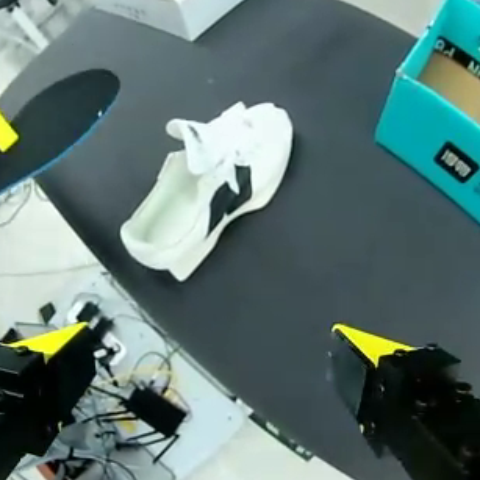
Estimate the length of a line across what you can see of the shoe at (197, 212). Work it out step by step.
True size ~ 24.6 cm
Opposite edges: (170, 274), (246, 105)
Size in the image = sqrt((246 - 170)**2 + (274 - 105)**2) = 185 px
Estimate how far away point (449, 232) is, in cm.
39.5
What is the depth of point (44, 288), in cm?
135.9
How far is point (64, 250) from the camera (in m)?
1.399
